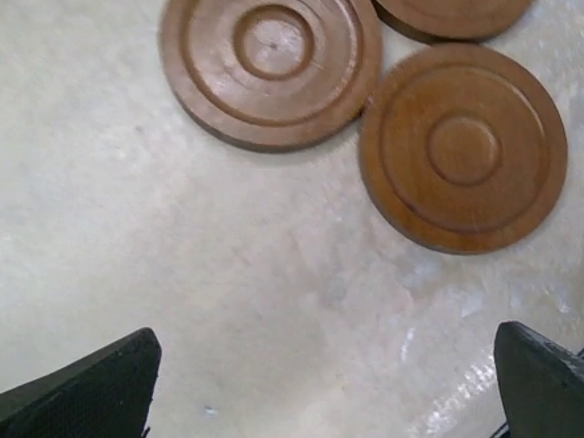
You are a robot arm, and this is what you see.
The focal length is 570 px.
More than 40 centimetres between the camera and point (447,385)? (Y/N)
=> N
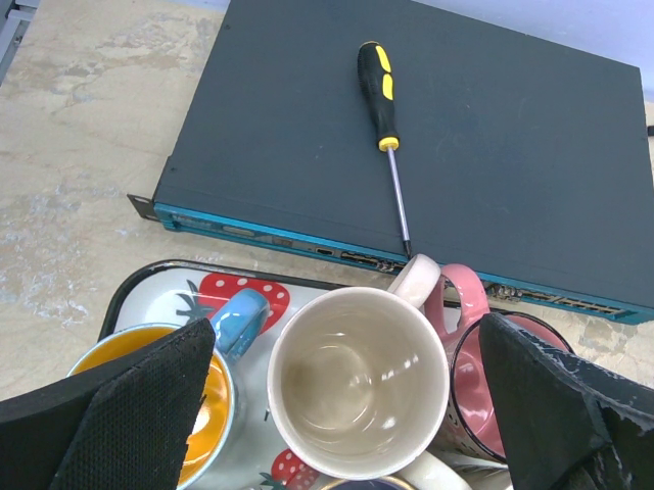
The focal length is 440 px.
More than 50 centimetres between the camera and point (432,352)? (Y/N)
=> N
